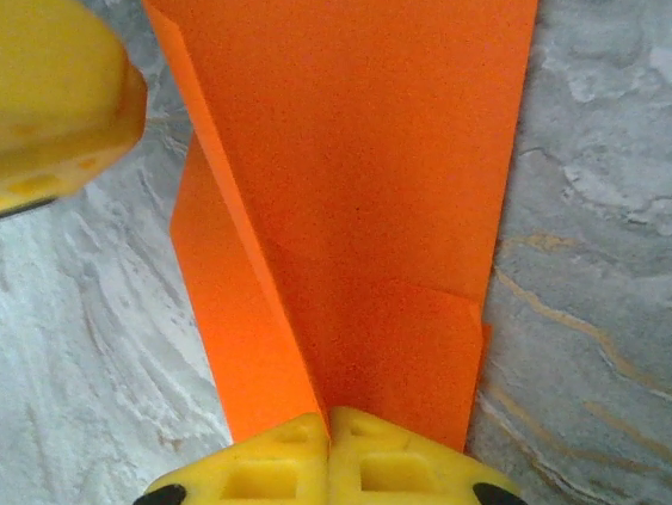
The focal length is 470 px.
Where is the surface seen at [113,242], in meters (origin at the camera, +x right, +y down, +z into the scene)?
(-0.080, -0.003, 0.165)

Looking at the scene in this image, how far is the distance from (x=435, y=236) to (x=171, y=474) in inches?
2.39

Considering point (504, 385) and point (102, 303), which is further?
point (102, 303)

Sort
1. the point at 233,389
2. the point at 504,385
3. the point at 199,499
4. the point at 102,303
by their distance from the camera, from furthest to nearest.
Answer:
the point at 102,303 > the point at 233,389 > the point at 504,385 > the point at 199,499

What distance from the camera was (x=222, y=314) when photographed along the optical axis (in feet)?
0.41

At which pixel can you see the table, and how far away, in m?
[609, 209], 0.075 m

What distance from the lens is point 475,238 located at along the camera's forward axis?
0.09 meters

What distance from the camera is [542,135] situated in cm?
8.3

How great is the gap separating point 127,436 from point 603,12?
16.3 centimetres

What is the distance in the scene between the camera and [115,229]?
166mm

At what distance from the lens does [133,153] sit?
0.542ft

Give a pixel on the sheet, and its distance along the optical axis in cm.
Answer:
(382, 149), 9.9 cm

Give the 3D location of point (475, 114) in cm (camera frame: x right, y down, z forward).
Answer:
(2.6, -2.6, 8.8)

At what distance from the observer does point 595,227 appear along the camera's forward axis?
0.250ft

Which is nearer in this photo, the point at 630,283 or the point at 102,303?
the point at 630,283

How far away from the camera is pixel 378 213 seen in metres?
0.10

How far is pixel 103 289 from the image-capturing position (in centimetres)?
16.5

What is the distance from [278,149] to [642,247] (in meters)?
0.08

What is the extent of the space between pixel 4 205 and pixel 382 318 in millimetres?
84
